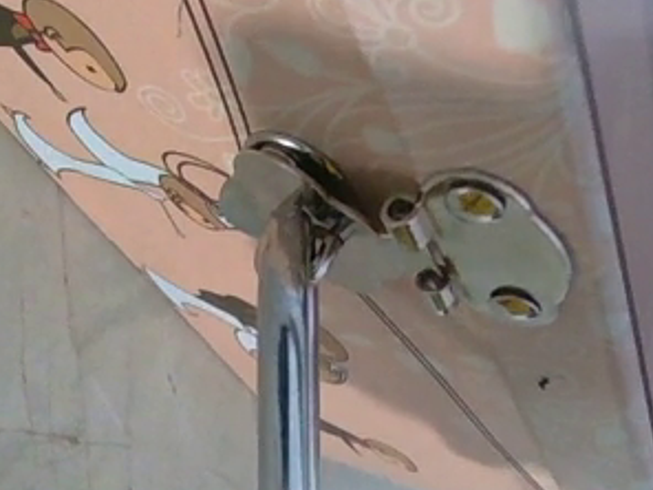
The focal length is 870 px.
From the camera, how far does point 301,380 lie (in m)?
0.086

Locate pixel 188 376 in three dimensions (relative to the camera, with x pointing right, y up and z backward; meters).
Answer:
(-0.026, -0.025, -0.163)

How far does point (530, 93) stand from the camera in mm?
66

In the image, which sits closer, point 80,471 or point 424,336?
point 424,336

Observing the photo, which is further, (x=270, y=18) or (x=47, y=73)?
(x=47, y=73)

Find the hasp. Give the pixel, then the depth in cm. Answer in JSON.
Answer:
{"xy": [477, 239], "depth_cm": 8.7}

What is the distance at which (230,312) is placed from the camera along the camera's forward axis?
14.2 centimetres

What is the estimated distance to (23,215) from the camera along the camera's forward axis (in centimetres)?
12.6

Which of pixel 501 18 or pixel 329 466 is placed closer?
pixel 501 18

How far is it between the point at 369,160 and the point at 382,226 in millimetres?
11

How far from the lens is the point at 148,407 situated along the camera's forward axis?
6.13 inches

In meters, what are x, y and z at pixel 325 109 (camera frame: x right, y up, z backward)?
(0.000, 0.012, -0.077)

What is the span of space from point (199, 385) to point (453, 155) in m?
0.104

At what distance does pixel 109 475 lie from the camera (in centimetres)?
15.1

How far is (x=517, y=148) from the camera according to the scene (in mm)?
73

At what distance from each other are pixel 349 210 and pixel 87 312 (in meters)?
0.068

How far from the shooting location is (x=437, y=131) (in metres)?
0.074
